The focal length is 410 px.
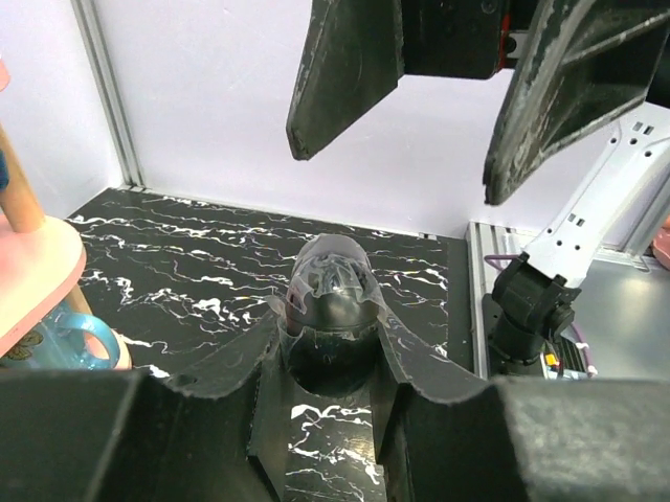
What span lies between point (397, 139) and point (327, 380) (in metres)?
0.694

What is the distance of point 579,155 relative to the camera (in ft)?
2.288

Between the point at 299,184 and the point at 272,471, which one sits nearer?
the point at 272,471

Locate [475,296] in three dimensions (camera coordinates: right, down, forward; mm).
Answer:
(220, 66, 644)

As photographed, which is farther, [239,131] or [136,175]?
[136,175]

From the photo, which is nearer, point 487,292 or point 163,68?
point 487,292

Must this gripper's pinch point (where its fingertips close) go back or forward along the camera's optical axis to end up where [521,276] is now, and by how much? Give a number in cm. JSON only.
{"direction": "forward", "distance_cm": 32.1}

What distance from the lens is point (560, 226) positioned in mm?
444

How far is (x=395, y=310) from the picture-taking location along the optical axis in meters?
0.615

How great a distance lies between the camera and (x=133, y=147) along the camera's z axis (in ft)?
2.841

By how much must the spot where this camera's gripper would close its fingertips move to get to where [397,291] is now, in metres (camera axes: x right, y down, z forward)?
(0.098, 0.038, 0.500)

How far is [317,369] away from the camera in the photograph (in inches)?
3.75

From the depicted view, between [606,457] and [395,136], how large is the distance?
2.454 feet

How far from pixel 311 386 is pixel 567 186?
780mm

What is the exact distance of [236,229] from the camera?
0.756m

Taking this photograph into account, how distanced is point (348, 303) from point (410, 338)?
0.020 meters

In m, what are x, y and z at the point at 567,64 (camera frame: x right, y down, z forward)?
(0.059, -0.048, 0.102)

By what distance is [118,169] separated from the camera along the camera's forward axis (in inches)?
34.67

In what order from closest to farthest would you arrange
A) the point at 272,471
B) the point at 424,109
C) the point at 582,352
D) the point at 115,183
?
the point at 272,471
the point at 582,352
the point at 424,109
the point at 115,183

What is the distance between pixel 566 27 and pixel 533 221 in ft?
2.539

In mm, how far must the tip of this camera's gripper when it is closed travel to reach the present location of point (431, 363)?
66

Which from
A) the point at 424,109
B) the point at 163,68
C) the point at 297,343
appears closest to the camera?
the point at 297,343

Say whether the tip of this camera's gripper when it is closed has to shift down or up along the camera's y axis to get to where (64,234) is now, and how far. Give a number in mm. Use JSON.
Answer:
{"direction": "up", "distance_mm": 39}

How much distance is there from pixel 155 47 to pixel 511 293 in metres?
0.720

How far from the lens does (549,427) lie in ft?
0.104

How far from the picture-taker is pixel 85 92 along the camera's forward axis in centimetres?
75.0

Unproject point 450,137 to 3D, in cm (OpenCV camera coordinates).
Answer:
(20.1, -20.7, 71.8)
